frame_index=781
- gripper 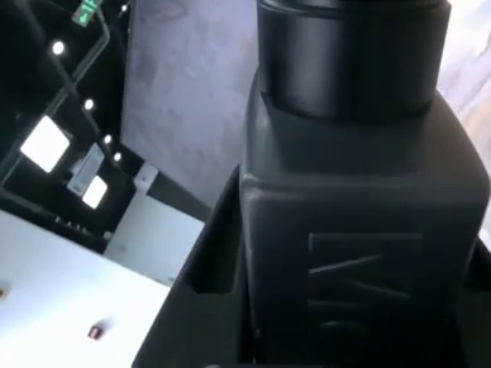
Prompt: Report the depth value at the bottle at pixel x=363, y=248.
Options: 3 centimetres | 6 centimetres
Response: 6 centimetres

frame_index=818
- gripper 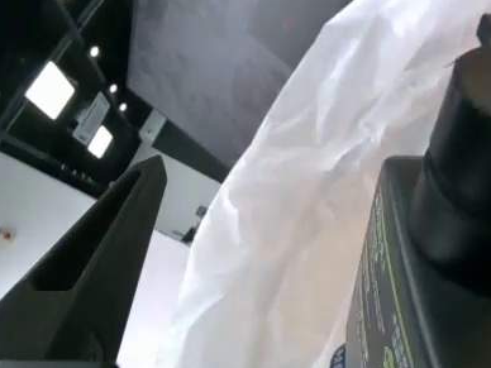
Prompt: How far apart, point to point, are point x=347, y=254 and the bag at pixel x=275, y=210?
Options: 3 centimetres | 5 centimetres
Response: 5 centimetres

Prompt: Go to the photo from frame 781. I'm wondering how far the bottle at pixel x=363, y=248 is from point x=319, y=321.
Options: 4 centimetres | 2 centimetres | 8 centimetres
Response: 2 centimetres

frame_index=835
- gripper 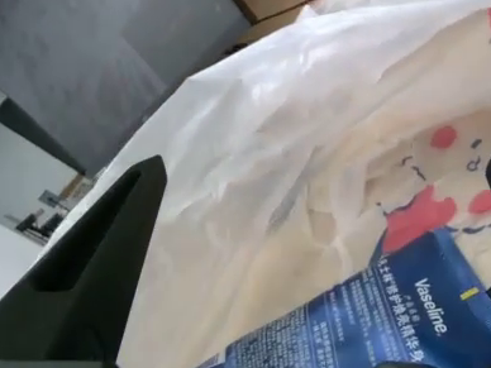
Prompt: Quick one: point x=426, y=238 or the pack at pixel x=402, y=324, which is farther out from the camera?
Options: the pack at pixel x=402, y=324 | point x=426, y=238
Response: point x=426, y=238

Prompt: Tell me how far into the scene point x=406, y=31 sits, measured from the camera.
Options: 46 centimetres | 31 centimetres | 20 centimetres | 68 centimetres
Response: 20 centimetres

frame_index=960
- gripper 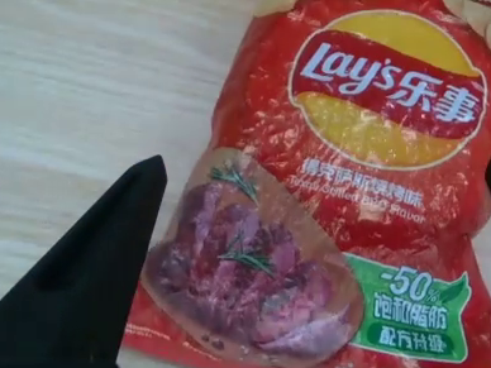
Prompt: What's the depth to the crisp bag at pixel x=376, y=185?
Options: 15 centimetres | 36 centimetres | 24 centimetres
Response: 15 centimetres

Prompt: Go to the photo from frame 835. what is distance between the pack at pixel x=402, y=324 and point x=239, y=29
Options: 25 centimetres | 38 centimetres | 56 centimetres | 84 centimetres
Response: 38 centimetres

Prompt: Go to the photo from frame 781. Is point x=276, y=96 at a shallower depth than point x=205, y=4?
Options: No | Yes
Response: Yes

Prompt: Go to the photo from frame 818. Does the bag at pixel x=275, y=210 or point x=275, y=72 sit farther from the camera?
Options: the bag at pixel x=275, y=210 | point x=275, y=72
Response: point x=275, y=72

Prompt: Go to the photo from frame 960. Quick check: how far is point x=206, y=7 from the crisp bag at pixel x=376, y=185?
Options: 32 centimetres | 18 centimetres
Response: 18 centimetres

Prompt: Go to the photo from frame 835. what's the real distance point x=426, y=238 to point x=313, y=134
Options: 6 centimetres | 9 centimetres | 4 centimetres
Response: 9 centimetres

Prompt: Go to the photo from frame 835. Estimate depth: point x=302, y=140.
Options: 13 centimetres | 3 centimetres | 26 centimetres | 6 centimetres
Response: 26 centimetres

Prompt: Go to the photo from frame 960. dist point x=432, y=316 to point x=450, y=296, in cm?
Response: 1 centimetre.

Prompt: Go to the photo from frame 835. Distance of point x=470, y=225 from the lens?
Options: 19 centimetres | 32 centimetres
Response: 19 centimetres

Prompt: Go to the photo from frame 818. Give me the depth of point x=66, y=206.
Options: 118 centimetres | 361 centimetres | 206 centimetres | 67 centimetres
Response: 361 centimetres

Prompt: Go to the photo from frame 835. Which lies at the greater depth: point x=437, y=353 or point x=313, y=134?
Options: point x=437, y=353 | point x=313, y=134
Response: point x=313, y=134

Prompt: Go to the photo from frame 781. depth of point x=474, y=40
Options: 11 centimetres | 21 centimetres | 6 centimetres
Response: 21 centimetres

